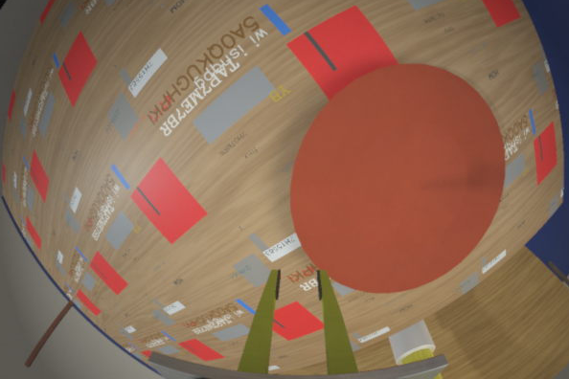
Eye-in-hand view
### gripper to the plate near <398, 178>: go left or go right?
right

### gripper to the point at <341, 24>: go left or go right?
right

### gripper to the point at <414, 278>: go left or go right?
right

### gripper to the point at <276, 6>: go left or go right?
left

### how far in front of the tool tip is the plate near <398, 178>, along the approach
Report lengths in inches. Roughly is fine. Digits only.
4

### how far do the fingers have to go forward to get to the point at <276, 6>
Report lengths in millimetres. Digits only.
96

